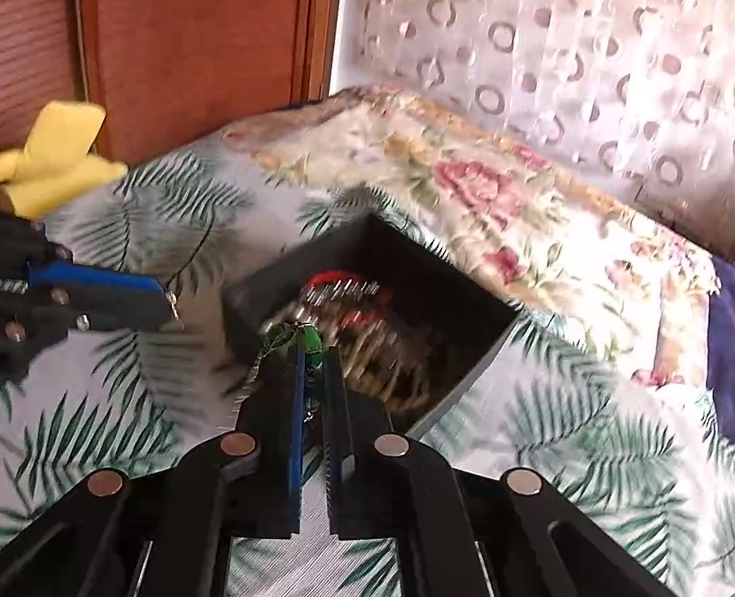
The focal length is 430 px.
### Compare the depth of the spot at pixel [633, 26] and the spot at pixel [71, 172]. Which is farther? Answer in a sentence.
That would be the spot at pixel [633, 26].

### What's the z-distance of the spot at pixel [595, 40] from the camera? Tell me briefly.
Looks like 140 centimetres.

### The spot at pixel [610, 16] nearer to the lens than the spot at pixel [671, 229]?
Yes.

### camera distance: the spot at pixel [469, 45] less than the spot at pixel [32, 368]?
No.

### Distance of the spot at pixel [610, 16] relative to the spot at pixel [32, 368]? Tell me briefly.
About 207 centimetres.

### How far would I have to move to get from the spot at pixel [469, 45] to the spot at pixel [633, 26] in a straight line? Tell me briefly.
About 81 centimetres.

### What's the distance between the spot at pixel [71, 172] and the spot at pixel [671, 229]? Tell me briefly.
Somewhere around 225 centimetres.

